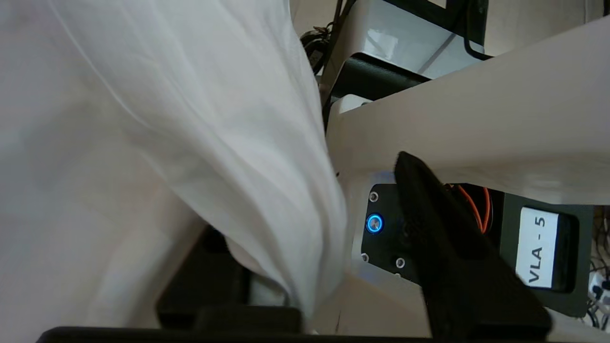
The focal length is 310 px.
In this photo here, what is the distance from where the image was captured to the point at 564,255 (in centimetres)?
29.8

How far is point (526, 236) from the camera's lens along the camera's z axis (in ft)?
0.924

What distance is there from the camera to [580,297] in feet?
0.960

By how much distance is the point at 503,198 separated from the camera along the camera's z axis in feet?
0.907

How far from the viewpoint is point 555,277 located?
29.1 cm

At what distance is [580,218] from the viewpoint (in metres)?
0.302

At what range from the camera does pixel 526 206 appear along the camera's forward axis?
0.935 feet
